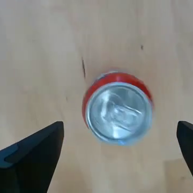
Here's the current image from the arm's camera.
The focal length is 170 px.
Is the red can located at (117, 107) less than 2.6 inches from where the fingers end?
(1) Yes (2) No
1
